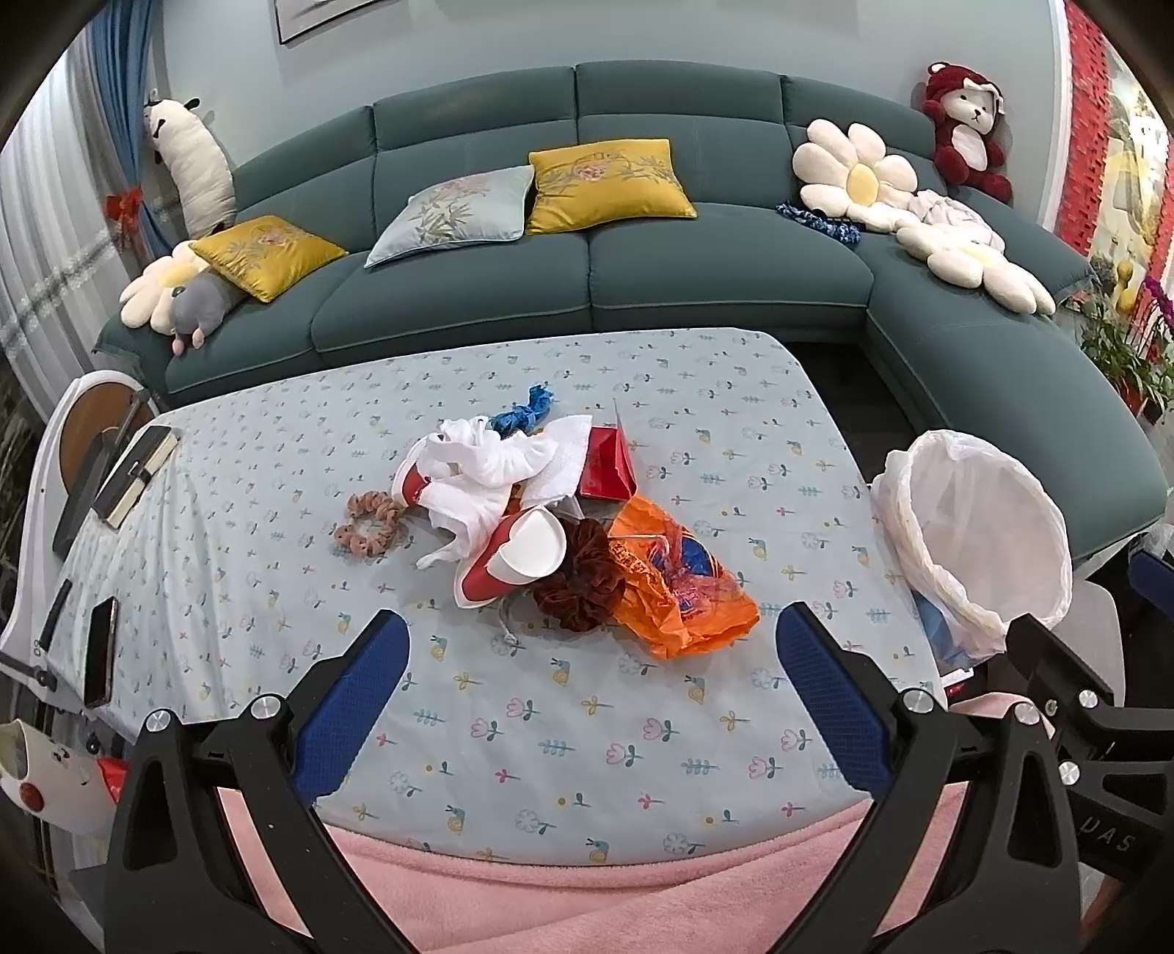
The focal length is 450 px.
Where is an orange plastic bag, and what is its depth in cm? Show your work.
Location: (679, 588)
Endpoints: (626, 628), (706, 549)
Apparent size = √((706 - 626)² + (628 - 549)²) = 112 px
Real size ≈ 8.5 cm
Distance = focal length × real size / apparent size = 450 × 8.5 / 112 = 34.2 cm
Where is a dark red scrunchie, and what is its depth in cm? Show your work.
Location: (580, 588)
Endpoints: (560, 627), (605, 528)
Apparent size = √((605 - 560)² + (627 - 528)²) = 109 px
Real size ≈ 8.1 cm
Distance = focal length × real size / apparent size = 450 × 8.1 / 109 = 33.4 cm
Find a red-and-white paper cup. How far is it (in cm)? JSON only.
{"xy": [518, 555], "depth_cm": 28.3}
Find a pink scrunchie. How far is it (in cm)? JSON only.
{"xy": [369, 523], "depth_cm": 41.3}
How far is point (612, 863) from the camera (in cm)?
21.0
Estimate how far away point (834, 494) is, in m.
0.388
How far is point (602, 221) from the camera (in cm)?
101.1
